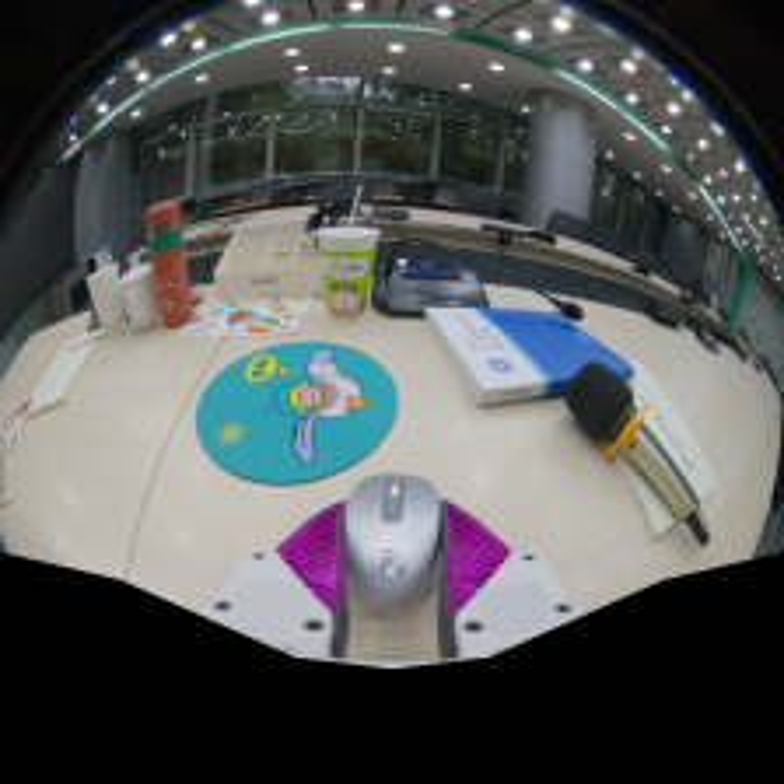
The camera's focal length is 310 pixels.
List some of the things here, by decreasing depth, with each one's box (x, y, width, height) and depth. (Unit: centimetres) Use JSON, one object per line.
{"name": "beige storage box", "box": [214, 220, 108, 81], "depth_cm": 51.2}
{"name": "black foam microphone", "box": [536, 290, 48, 32], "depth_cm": 45.9}
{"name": "sticker sheet", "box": [182, 298, 130, 42], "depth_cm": 45.6}
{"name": "black foam microphone", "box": [178, 196, 22, 18], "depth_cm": 38.8}
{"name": "red bottle", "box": [147, 200, 45, 129], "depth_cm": 38.4}
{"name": "green paper cup", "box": [315, 228, 67, 90], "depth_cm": 37.7}
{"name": "blue and white book", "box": [427, 308, 207, 98], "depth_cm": 36.1}
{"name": "teal round mouse pad", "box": [196, 343, 203, 140], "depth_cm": 29.7}
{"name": "black foam microphone", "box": [567, 364, 143, 182], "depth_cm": 25.6}

